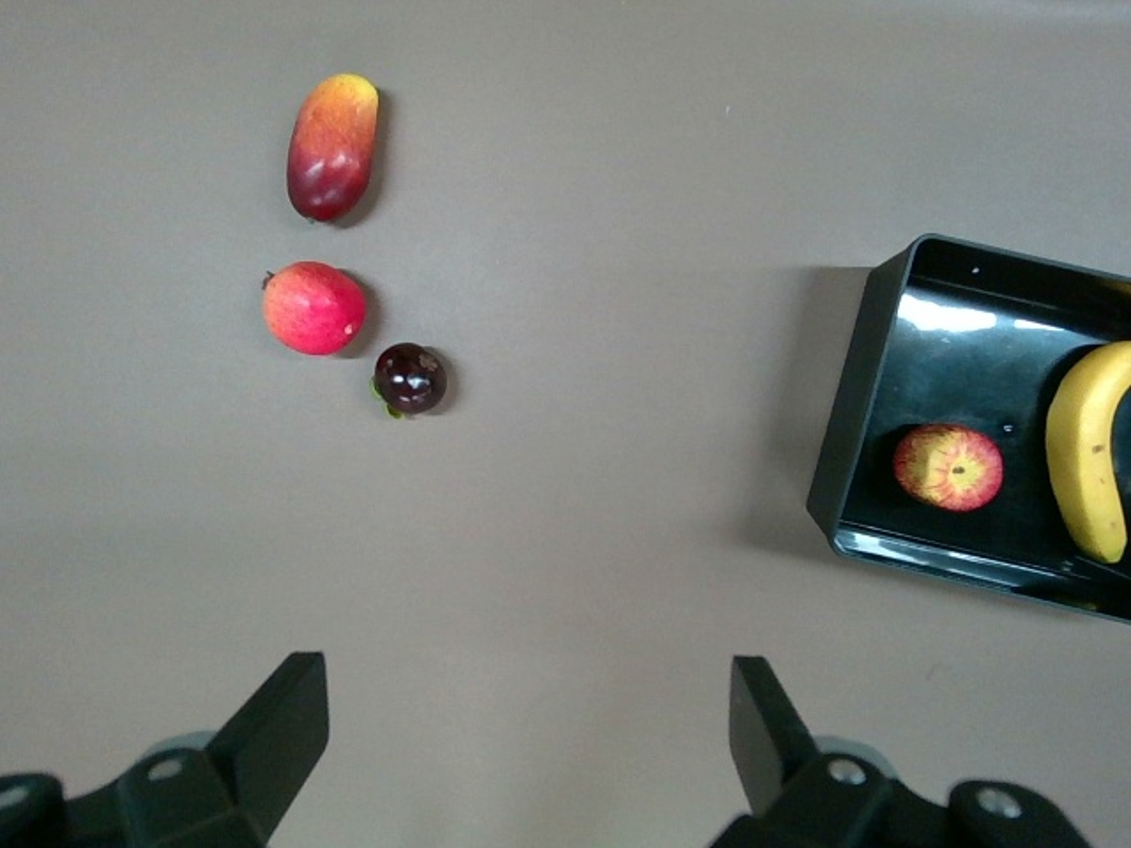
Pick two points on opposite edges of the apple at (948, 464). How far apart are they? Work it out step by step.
Real size: about 6.5 cm
Opposite edges: (935, 506), (961, 427)
Size in pixels = sqrt((961 - 935)^2 + (506 - 427)^2) = 83 px
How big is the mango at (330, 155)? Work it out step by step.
Real size: about 11.7 cm
Opposite edges: (322, 221), (341, 74)
Size in pixels = sqrt((341 - 322)^2 + (221 - 74)^2) = 148 px
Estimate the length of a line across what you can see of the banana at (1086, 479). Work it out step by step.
Real size: about 16.7 cm
Opposite edges: (1085, 551), (1089, 352)
Size in pixels = sqrt((1089 - 1085)^2 + (551 - 352)^2) = 199 px
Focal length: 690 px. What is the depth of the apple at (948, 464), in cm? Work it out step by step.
Depth = focal length * real size / size in pixels = 690 * 6.5 / 83 = 54.0 cm
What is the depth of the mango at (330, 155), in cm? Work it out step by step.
Depth = focal length * real size / size in pixels = 690 * 11.7 / 148 = 54.5 cm
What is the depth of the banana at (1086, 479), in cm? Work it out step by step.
Depth = focal length * real size / size in pixels = 690 * 16.7 / 199 = 57.9 cm
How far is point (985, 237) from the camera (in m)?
0.574
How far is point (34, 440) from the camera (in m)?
0.641
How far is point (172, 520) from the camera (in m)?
0.643
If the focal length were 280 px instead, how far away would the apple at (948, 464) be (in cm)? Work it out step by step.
Depth = focal length * real size / size in pixels = 280 * 6.5 / 83 = 21.9 cm
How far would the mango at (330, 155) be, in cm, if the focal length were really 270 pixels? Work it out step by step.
Depth = focal length * real size / size in pixels = 270 * 11.7 / 148 = 21.3 cm
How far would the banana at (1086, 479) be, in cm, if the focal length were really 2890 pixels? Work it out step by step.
Depth = focal length * real size / size in pixels = 2890 * 16.7 / 199 = 242.5 cm
